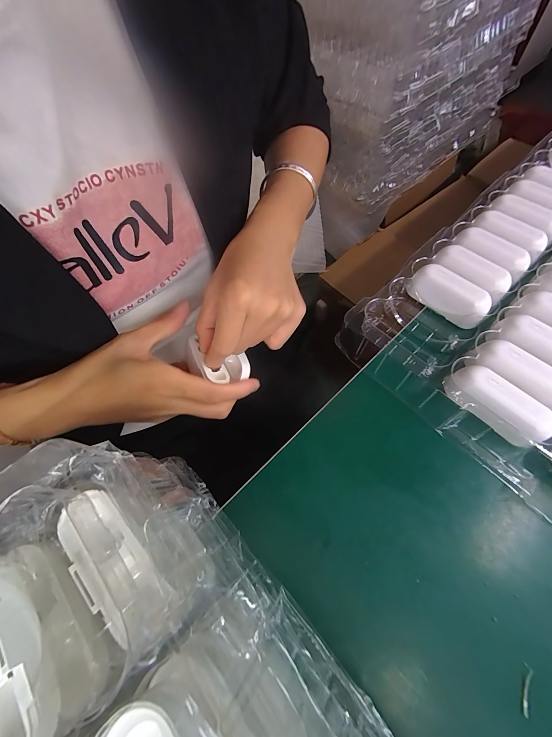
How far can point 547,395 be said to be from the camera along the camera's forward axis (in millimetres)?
184

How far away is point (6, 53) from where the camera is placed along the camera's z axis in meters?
0.115

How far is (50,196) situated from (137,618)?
205mm

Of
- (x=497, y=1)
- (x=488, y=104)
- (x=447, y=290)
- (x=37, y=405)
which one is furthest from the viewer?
(x=488, y=104)

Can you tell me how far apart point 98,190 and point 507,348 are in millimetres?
288

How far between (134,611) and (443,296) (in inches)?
10.81

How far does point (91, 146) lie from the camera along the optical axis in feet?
0.522

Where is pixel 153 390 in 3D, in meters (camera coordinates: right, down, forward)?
(-0.092, 0.017, 0.210)

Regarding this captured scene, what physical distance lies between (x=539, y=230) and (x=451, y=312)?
110mm

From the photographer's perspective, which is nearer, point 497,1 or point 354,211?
point 497,1

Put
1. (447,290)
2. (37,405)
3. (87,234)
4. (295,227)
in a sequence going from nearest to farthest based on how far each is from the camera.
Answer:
(87,234)
(37,405)
(447,290)
(295,227)

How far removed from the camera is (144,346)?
22.9 cm

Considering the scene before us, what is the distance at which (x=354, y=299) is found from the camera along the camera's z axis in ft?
2.197

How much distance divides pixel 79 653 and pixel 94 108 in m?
0.251

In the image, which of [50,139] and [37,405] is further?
[37,405]

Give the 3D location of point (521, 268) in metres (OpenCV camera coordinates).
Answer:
(0.202, -0.082, 0.232)

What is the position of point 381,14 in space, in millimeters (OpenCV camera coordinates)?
(198, -661, 526)

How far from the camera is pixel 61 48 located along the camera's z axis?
13.0cm

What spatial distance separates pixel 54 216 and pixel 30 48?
66 mm

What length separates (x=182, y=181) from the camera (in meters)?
0.203

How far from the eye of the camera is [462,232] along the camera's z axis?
253 millimetres

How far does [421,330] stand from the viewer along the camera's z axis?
0.763 ft

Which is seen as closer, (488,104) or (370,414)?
(370,414)
